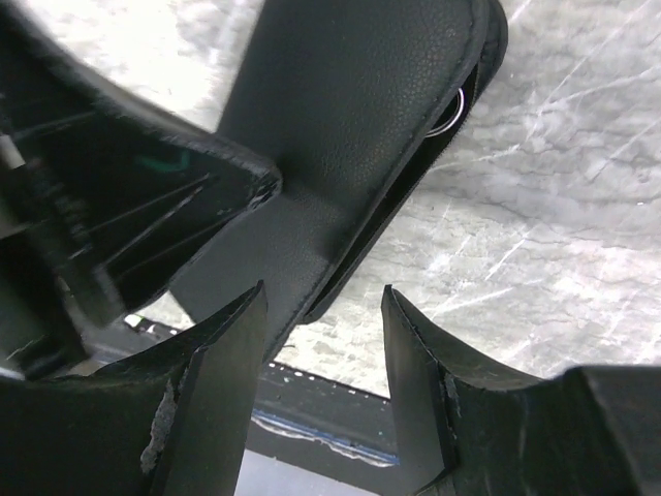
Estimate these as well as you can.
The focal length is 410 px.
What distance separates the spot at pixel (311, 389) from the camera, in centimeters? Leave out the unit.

30.6

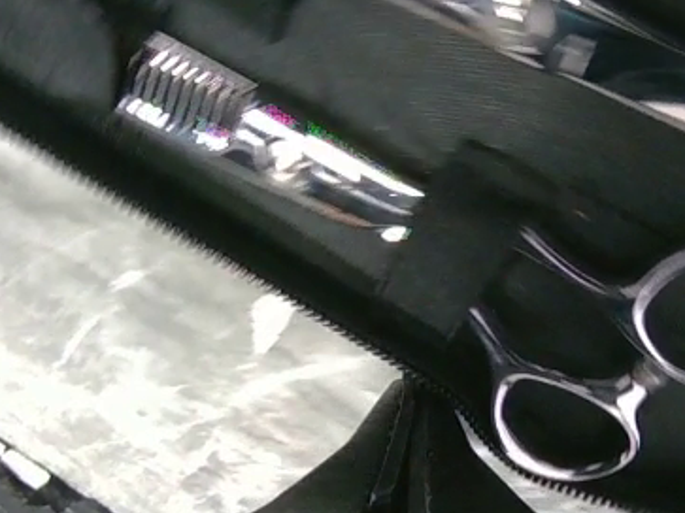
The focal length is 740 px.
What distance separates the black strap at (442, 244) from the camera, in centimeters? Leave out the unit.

12.3

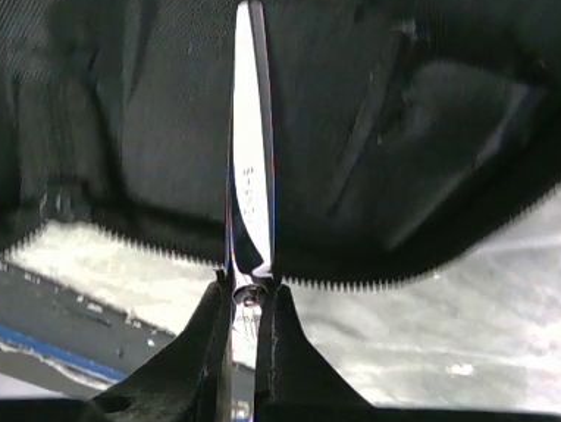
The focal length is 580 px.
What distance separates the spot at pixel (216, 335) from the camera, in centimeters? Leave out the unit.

10.3

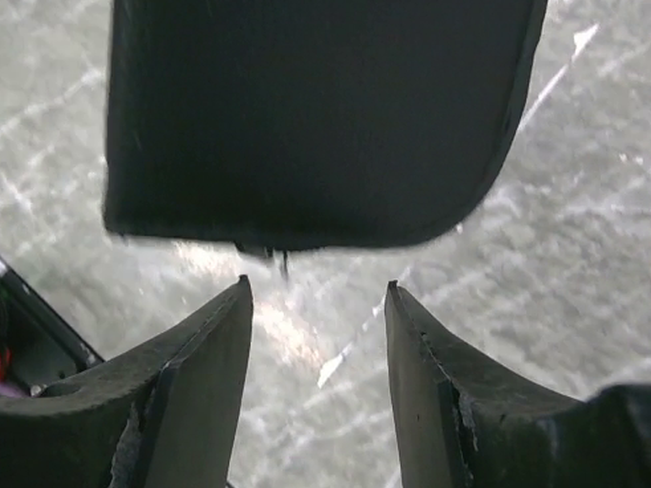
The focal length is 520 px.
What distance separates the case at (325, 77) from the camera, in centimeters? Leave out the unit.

9.8

